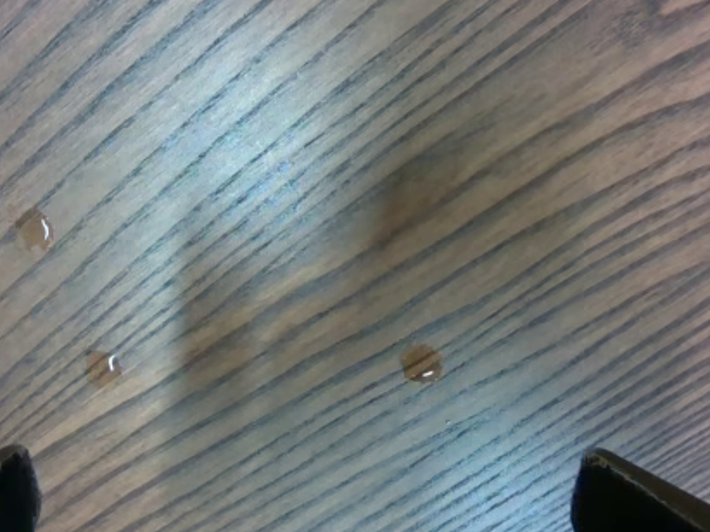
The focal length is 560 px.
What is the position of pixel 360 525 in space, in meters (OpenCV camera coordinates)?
(0.001, 0.082, 0.177)

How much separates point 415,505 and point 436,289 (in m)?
0.069

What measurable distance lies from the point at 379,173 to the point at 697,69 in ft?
0.286

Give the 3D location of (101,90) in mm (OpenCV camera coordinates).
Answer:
(-71, -49, 151)

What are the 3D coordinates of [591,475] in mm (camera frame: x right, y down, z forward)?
(38, 34, 93)

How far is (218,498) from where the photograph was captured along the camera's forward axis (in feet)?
0.569

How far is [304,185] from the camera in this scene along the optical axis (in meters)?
0.157

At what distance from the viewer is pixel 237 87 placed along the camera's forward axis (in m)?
0.152

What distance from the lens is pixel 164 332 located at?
0.163m

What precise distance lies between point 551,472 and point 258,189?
123mm

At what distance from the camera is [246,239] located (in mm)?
159

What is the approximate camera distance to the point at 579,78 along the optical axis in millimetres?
155

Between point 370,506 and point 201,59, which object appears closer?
point 201,59

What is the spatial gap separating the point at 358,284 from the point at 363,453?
5.3 centimetres

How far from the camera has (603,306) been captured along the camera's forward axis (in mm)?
167

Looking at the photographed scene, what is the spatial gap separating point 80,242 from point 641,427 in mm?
175

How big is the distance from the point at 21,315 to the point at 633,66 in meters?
0.187

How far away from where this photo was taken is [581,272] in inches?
6.48

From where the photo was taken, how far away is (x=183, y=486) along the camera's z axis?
6.79 inches

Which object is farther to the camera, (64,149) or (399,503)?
(399,503)
